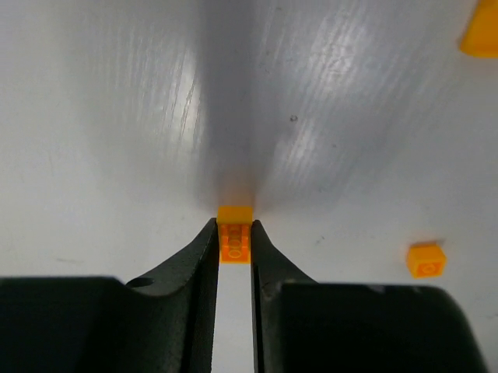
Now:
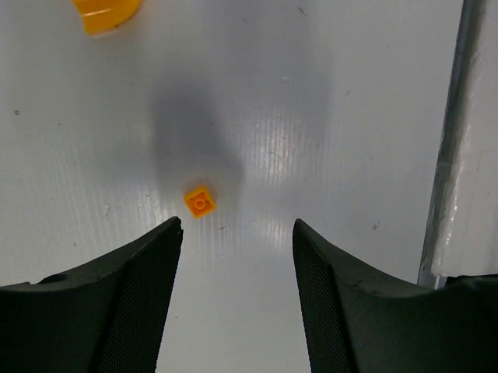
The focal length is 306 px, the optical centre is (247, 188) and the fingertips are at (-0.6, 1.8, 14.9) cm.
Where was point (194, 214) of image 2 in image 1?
[417, 275]
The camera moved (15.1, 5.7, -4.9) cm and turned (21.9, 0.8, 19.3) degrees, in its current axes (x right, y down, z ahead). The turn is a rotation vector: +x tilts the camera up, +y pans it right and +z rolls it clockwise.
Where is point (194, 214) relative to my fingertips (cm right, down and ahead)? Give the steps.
In image 1: (417, 275)
Lens distortion: small
Without the rotation = (417, 275) rotated by (-21.9, -0.8, -19.3) degrees = (482, 343)
Shift in x = 482 - 194 = 288 px
Pixels from centre = 482 - 247 = 235 px
Depth = (focal length * move right - pixels from centre * move ahead) / shift = (306 * 15.1 - 235 * (-4.9)) / 288 = (4620.6 - (-1151.5)) / 288 = 5772.1 / 288 = 20.0 cm
Right of the camera = (x - centre x) * depth / focal length = (194 - 247) * 20.0 / 306 = -3.5 cm
Down from the camera = (y - centre y) * depth / focal length = (214 - 188) * 20.0 / 306 = 1.7 cm
Offset = (right, down, depth) - fingertips = (-3.5, 1.7, 20.0) - (-0.6, 1.8, 14.9) = (-2.9, -0.1, 5.1) cm
Between the fingers? no
